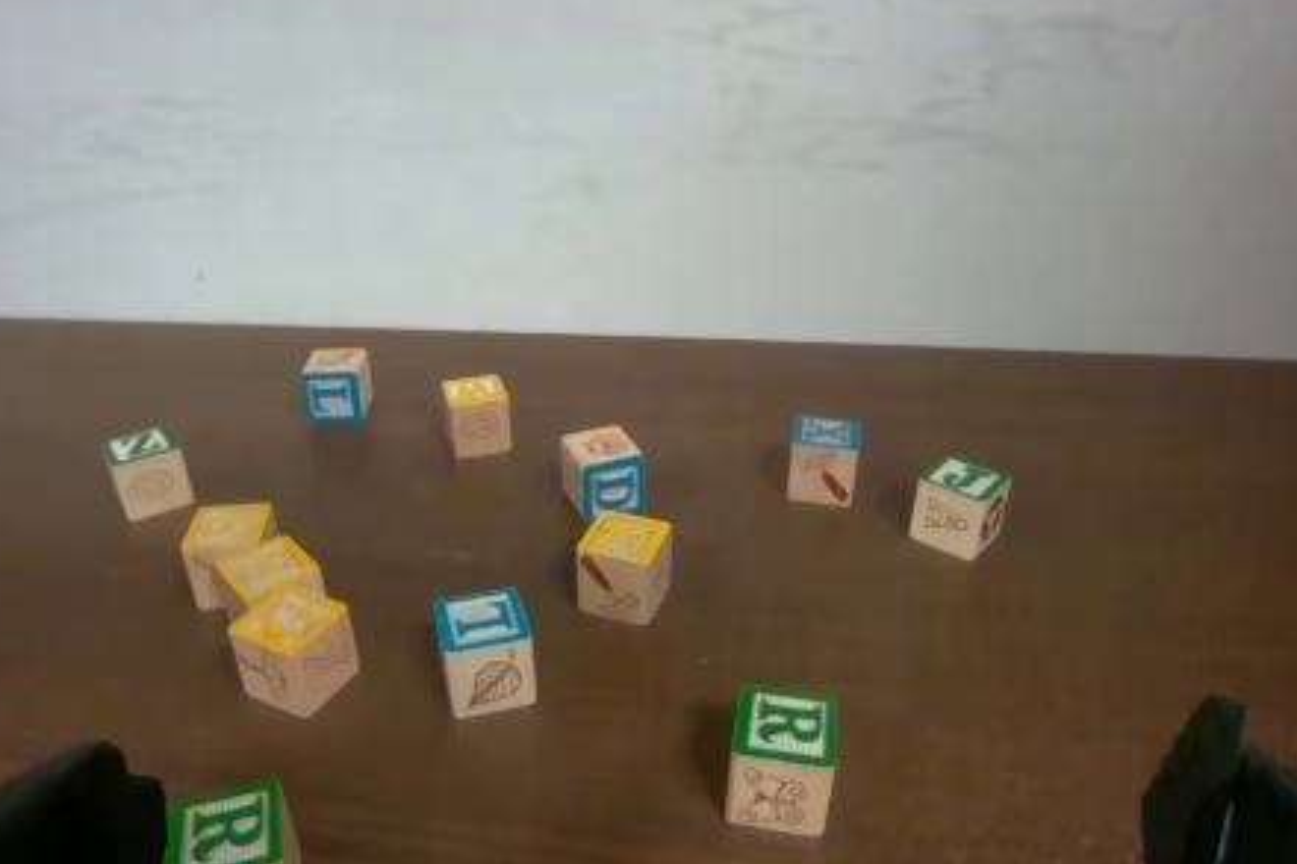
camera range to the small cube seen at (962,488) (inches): 16.2
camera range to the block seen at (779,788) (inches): 11.2
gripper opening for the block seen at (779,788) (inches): 1.2
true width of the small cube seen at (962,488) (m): 0.038
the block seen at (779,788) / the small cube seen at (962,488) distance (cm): 18.5
